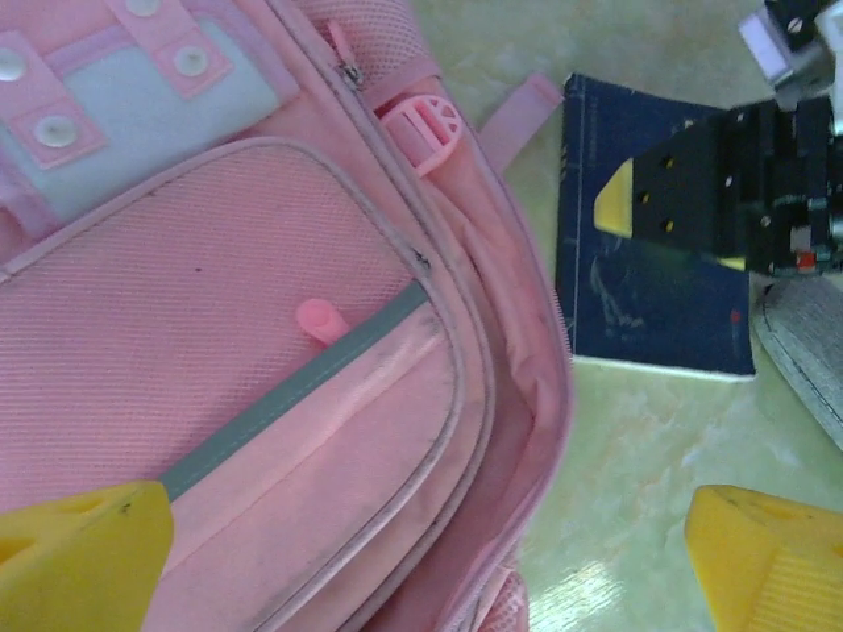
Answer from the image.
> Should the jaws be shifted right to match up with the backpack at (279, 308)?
nope
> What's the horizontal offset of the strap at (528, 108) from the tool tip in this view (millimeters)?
Approximately 61 millimeters right.
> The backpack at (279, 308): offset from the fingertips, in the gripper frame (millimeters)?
The gripper should go 56 millimeters left, 20 millimeters down and 101 millimeters forward.
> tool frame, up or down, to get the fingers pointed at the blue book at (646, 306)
Move the gripper down.
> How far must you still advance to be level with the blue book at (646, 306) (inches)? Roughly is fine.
Close to 8 inches.
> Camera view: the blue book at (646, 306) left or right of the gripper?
right
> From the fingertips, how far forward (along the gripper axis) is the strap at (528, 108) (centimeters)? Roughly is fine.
Roughly 28 centimeters.
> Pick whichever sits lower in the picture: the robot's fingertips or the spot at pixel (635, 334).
In the picture, the robot's fingertips appear lower than the spot at pixel (635, 334).
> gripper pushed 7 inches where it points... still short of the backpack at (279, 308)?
nope
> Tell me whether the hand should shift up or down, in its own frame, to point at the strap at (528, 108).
To aim directly at the strap at (528, 108), the end effector must shift, in its own frame, up.
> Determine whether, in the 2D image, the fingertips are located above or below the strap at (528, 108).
In the 2D image, the fingertips are below the strap at (528, 108).
